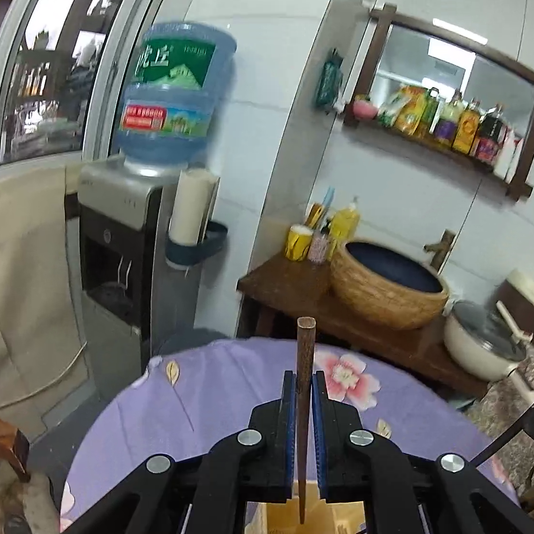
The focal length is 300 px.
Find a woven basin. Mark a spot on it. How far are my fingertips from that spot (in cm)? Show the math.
Where the fingertips would meet: at (301, 381), depth ≈ 13.1 cm
Woven basin: at (383, 284), depth ≈ 72.7 cm
Ahead = object depth - fingertip depth = 72.7 - 13.1 = 59.6 cm
Right of the fingertips ≈ 20.5 cm
Down from the fingertips ≈ -8.2 cm
Straight-line distance = √(ahead² + right² + down²) = √(59.6² + 20.5² + (-8.2)²) = 63.6 cm
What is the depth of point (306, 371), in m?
0.123
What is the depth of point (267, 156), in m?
0.717
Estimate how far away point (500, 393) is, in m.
0.704
